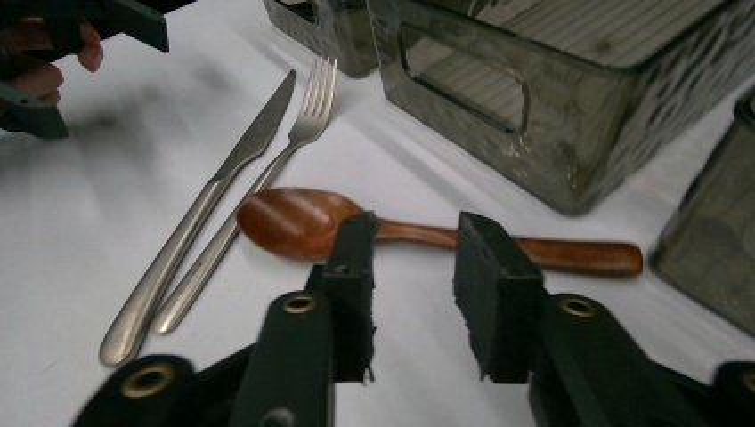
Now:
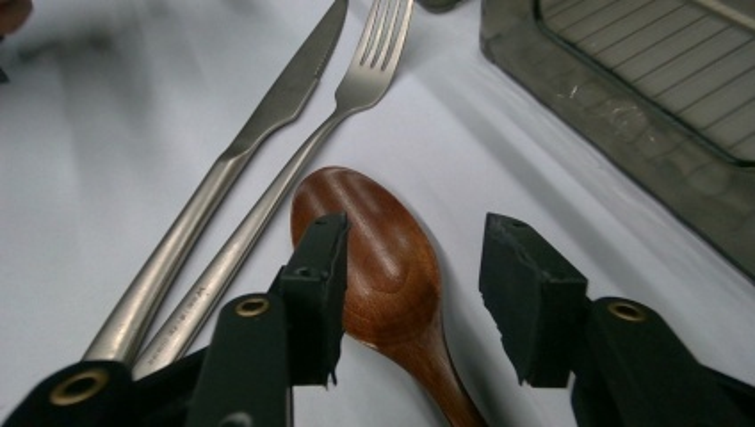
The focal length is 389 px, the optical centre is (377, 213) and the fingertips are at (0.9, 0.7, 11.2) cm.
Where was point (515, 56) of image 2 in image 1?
[405, 97]
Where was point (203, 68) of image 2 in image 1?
[191, 129]
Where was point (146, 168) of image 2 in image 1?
[153, 198]
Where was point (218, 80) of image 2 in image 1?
[202, 136]
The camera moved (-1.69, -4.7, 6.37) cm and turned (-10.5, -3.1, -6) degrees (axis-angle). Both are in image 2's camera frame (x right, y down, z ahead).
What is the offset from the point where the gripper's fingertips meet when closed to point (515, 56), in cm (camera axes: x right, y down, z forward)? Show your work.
In image 1: (405, 97)
Lens distortion: small
Corrected for the turn = (405, 97) rotated by (10.5, 3.1, 6) degrees = (446, 18)
Disparity in x = 446 - 515 = -69 px
Pixels from centre = 446 - 377 = 69 px
Depth = (focal length * move right - pixels from centre * move ahead) / disparity = (389 * (-1.69) - 69 * 6.37) / (-69) = (-657.41 - 439.53) / (-69) = -1096.94 / (-69) = 15.9 cm
Right of the camera = (x - centre x) * depth / focal length = (515 - 377) * 15.9 / 389 = 5.6 cm
Down from the camera = (y - centre y) * depth / focal length = (56 - 213) * 15.9 / 389 = -6.4 cm
From the fingertips = (right, down, depth) - fingertips = (5.6, -6.4, 15.9) - (0.9, 0.7, 11.2) = (4.7, -7.1, 4.7) cm
Is that point where the fingertips would close? no
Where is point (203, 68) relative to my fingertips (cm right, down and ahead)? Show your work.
In image 1: (191, 129)
Lens distortion: small
Corrected for the turn = (191, 129) rotated by (10.5, 3.1, 6) degrees = (219, 34)
Disparity in y = 34 - 68 = -34 px
Pixels from centre = 34 - 213 = -179 px
Depth = (focal length * move down - pixels from centre * move ahead) / disparity = (389 * (-4.7) - (-179) * 6.37) / (-34) = (-1828.3 - (-1140.23)) / (-34) = -688.07 / (-34) = 20.2 cm
Right of the camera = (x - centre x) * depth / focal length = (203 - 377) * 20.2 / 389 = -9.0 cm
Down from the camera = (y - centre y) * depth / focal length = (68 - 213) * 20.2 / 389 = -7.5 cm
From the fingertips = (right, down, depth) - fingertips = (-9.0, -7.5, 20.2) - (0.9, 0.7, 11.2) = (-9.9, -8.2, 9.0) cm
Is that point where the fingertips would close? no
